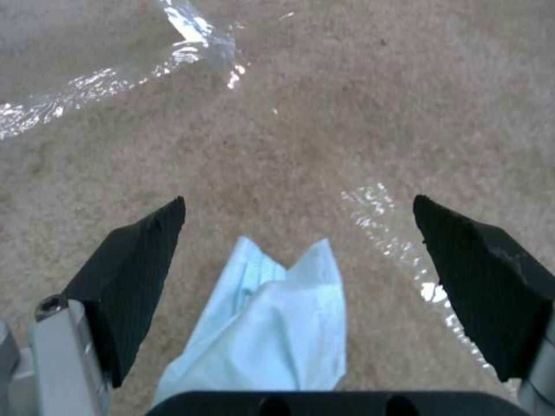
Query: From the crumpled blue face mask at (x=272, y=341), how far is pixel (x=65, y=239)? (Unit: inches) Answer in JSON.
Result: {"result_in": 6.5}
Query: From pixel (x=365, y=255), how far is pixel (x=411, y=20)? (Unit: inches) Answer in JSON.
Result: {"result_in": 13.0}
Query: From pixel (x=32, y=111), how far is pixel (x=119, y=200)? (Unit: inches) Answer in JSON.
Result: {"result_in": 5.1}
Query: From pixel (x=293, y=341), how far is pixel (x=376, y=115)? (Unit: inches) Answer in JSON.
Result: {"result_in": 8.7}
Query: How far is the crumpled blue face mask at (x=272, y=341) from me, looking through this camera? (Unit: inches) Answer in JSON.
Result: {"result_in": 4.3}
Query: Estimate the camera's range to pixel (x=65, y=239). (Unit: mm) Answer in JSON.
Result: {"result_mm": 190}
